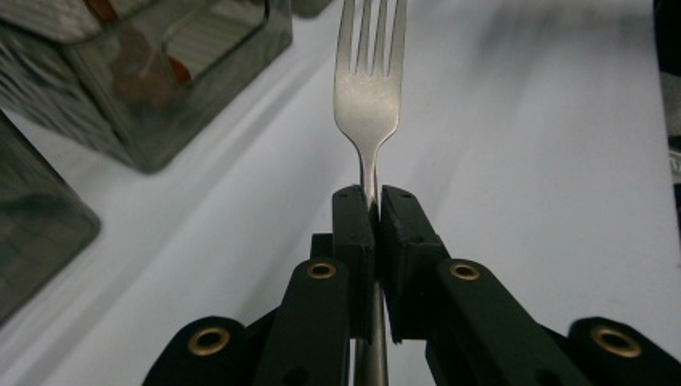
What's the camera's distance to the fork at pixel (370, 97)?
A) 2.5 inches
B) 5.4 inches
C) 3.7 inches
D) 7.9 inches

B

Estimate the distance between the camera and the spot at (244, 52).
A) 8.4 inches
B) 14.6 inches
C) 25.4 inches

A

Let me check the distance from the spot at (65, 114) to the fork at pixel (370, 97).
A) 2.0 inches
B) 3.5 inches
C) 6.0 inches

C

